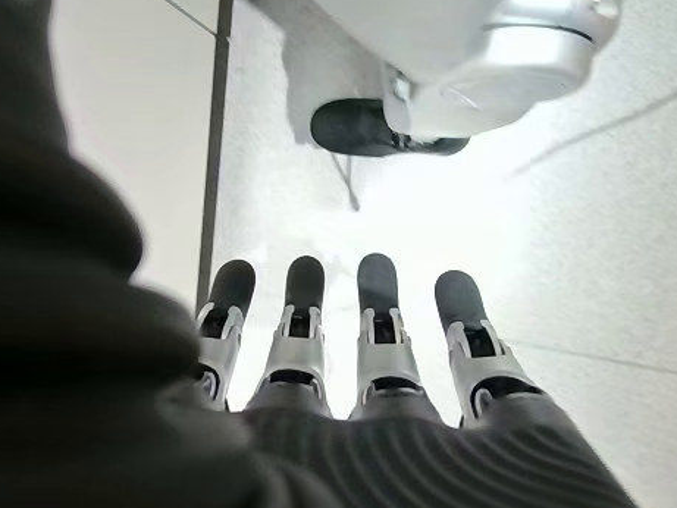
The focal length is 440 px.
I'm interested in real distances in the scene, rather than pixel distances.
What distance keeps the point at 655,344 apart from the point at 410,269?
267mm

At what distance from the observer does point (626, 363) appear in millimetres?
496

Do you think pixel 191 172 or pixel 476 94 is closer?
pixel 476 94

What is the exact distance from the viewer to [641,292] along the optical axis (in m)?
0.487

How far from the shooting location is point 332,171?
21.02 inches

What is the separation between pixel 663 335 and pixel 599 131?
0.741 feet

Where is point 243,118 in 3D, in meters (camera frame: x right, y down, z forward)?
(-0.117, -0.165, 0.533)

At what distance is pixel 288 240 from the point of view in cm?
55.0

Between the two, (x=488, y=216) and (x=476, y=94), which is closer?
(x=476, y=94)

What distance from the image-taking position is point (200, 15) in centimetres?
41.1

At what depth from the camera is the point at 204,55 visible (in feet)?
1.418

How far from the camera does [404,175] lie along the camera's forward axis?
1.722 ft

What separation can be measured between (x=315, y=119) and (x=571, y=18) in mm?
340

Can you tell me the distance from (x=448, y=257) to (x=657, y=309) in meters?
0.217

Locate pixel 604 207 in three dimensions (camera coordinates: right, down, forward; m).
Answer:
(0.278, -0.048, 0.488)

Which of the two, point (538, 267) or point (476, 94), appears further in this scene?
point (538, 267)

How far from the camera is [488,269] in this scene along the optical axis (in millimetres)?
518

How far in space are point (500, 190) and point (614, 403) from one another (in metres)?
0.268

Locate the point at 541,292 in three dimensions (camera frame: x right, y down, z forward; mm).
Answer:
(224, 44, 507)

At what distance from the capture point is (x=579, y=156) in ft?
1.606

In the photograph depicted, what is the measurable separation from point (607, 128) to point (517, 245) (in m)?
0.145
